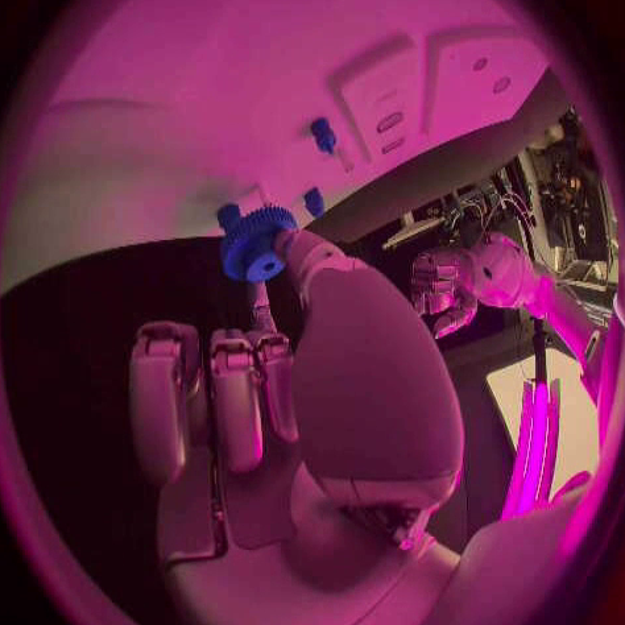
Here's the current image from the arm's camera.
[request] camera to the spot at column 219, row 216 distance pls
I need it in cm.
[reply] 13.5cm
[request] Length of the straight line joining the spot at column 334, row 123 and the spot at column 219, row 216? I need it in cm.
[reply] 11.2cm
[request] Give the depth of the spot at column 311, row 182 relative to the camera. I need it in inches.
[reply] 6.6in
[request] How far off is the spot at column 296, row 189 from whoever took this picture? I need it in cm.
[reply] 16.5cm
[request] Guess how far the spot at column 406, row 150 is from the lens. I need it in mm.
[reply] 154mm
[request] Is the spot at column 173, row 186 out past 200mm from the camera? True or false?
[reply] false
